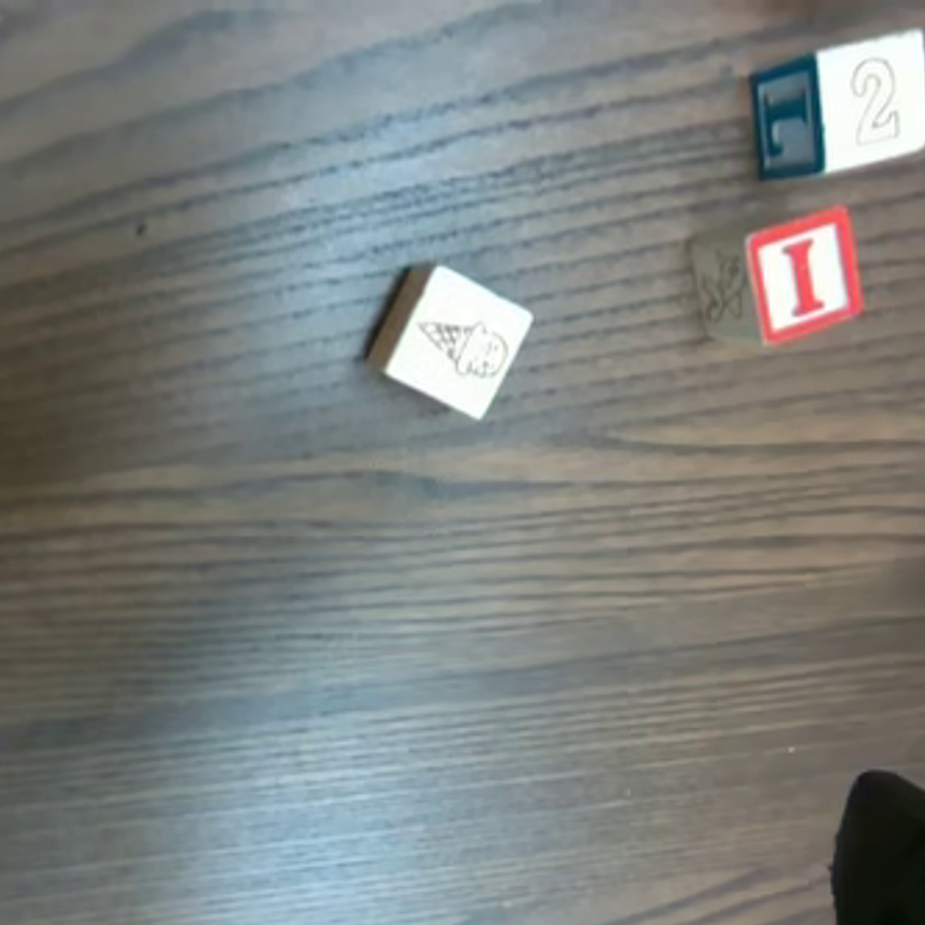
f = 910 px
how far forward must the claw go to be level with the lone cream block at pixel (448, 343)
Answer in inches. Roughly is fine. 6
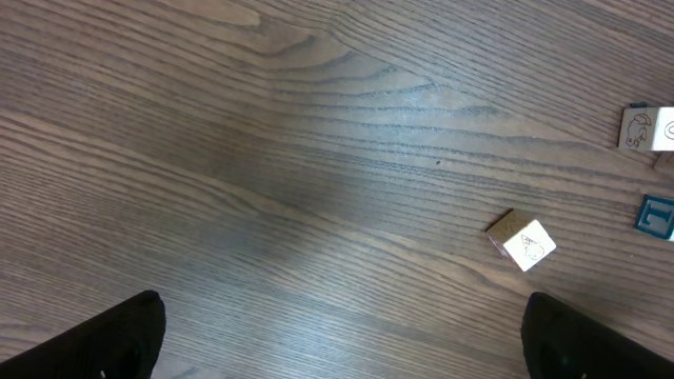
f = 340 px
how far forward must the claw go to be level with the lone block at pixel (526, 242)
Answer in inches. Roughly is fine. 5
